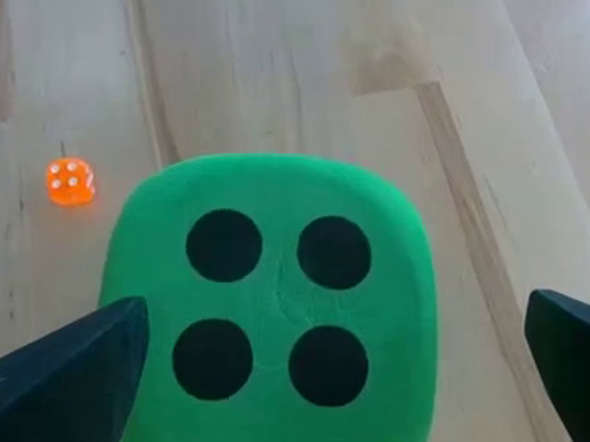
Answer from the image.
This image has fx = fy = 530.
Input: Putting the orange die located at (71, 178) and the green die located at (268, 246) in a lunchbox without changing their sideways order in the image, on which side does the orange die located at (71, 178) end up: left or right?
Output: Left
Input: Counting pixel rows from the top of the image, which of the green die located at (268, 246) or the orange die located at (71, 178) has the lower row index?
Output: The orange die
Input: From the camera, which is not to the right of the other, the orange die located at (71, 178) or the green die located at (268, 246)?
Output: The orange die
